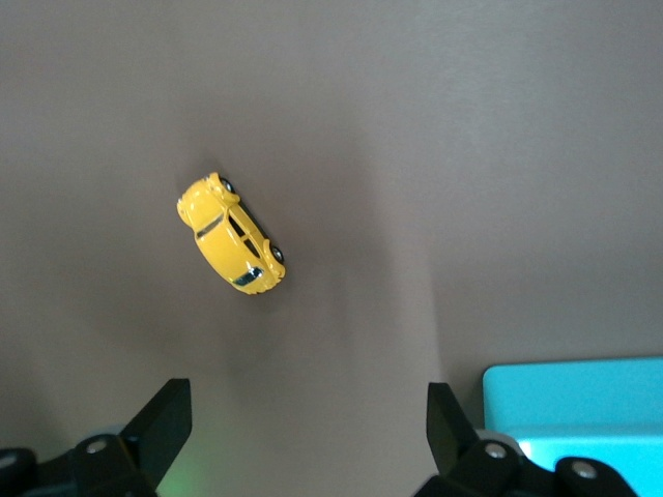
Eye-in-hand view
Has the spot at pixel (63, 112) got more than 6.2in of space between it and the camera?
Yep
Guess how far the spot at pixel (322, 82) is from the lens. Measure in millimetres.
302mm
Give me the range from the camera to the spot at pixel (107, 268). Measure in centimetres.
37.5cm
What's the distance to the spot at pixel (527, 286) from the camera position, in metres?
0.321m
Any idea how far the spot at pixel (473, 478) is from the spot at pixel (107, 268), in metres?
0.377m
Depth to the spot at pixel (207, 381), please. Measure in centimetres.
39.5cm
